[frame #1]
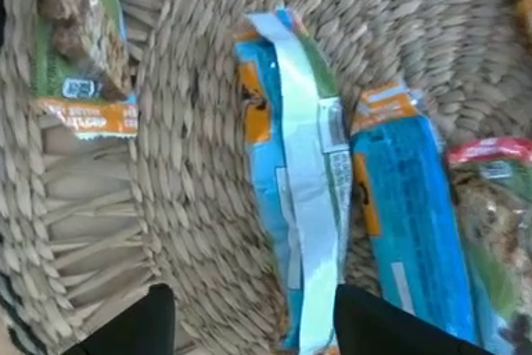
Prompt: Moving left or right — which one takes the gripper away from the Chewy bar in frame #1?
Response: right

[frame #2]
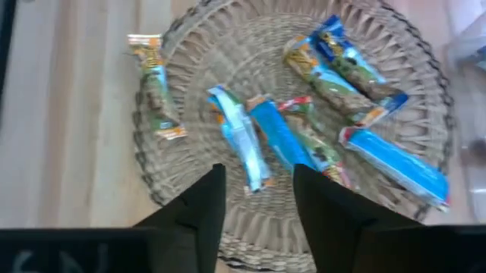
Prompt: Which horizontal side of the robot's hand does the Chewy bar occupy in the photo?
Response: right

